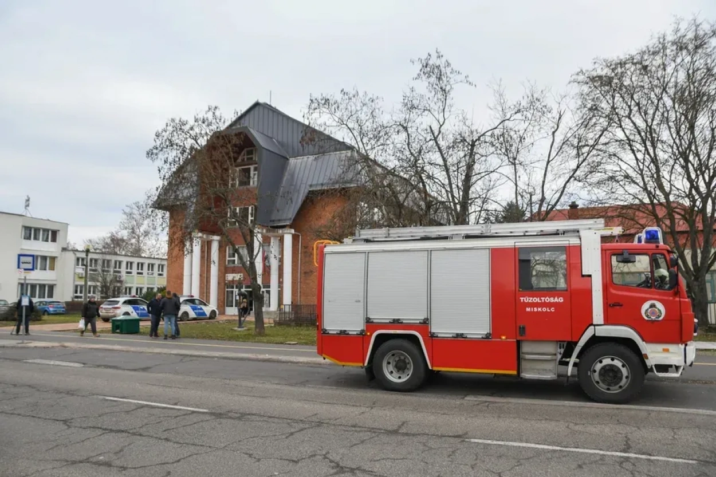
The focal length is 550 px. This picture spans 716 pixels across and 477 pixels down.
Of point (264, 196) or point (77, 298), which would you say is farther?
point (77, 298)

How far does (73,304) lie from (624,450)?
50.8 metres

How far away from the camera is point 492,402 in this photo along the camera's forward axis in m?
8.73

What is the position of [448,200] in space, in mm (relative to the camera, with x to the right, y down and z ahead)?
(3636, -1547, 22188)

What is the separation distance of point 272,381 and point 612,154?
18.2 meters

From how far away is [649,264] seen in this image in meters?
8.52

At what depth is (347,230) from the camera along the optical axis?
22.6 m

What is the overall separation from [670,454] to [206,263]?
4085 cm

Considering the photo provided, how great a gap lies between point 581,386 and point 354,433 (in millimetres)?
4088

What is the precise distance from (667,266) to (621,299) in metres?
0.84

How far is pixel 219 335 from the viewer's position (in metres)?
22.2

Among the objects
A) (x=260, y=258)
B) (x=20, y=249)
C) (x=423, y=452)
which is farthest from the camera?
(x=20, y=249)

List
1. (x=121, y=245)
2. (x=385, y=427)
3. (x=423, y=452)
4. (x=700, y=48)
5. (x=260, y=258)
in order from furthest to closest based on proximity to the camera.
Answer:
(x=121, y=245) > (x=260, y=258) > (x=700, y=48) > (x=385, y=427) > (x=423, y=452)

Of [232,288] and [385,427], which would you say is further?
[232,288]

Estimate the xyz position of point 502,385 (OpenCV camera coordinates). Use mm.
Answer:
(2710, 2758, 10312)

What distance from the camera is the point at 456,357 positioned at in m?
9.20

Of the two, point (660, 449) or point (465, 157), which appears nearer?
point (660, 449)

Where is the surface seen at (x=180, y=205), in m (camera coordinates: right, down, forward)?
(-7.58, -1.42, 23.53)

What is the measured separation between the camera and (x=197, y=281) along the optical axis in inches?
1662

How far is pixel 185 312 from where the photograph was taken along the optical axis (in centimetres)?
3481

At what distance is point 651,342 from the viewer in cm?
834

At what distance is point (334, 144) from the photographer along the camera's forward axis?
80.3 ft

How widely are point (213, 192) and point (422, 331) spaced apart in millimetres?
15362
